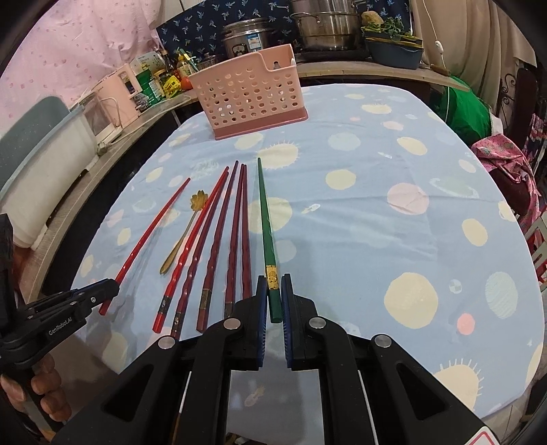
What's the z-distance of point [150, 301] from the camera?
Close to 0.190 metres.
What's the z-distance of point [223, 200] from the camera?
Close to 0.256 metres.
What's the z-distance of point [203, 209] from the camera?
Close to 0.251 metres.
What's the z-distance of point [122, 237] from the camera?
Close to 0.271 metres.
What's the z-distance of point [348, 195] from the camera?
Close to 0.210 metres.
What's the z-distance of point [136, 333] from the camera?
Close to 0.168 metres.
